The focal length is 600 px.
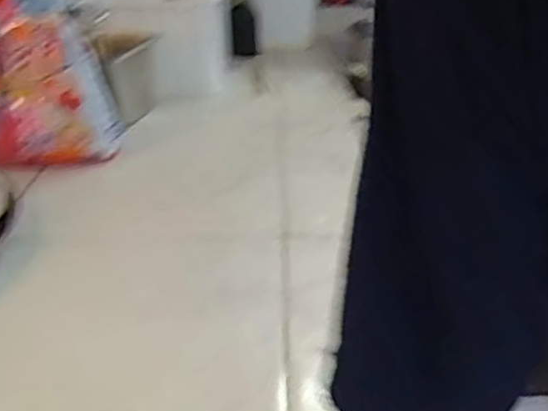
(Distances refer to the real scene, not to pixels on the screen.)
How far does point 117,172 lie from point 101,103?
122 mm

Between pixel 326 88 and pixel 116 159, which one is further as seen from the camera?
pixel 326 88

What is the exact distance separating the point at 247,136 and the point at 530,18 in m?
1.184

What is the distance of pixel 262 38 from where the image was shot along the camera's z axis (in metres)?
1.658

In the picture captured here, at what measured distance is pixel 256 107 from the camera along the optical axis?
4.656 feet

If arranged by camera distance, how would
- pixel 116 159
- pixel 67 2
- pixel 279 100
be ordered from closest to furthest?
pixel 67 2, pixel 116 159, pixel 279 100

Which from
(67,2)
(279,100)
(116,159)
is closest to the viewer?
(67,2)

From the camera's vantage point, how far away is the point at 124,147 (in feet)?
3.634

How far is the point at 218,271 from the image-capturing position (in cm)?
78.3

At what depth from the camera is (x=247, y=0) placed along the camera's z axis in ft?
4.947

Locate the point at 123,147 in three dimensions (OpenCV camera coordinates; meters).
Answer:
(-0.276, -0.107, 1.106)

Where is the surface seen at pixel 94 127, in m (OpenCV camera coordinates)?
(-0.312, -0.135, 1.047)

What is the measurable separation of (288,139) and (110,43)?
0.486 metres

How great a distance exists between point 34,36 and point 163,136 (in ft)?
1.183

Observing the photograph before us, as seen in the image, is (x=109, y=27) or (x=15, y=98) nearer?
(x=15, y=98)

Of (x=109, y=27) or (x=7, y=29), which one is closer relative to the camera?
(x=7, y=29)

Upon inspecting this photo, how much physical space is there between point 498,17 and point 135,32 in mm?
1025

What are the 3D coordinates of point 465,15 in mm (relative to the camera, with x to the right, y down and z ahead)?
(74, -73, 226)

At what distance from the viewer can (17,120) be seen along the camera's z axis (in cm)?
99.7

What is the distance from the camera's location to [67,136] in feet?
3.376

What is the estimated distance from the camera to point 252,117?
4.622ft

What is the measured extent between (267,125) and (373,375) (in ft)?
3.945

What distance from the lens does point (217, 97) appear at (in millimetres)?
1365
